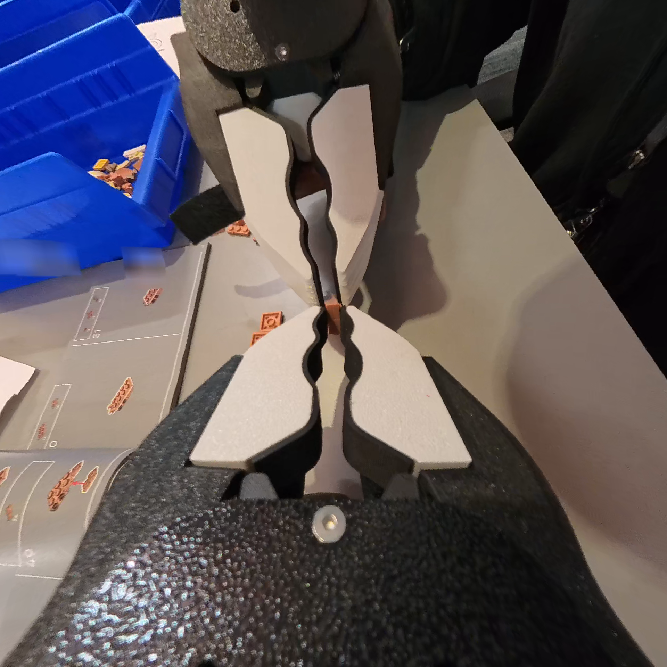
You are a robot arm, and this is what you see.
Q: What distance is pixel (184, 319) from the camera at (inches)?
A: 9.0
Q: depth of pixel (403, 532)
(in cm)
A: 4.8
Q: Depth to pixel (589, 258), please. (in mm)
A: 184
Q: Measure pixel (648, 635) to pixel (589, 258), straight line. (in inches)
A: 7.4
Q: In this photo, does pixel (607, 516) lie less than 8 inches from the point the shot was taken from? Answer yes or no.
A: yes
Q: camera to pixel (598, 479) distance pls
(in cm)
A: 13.1
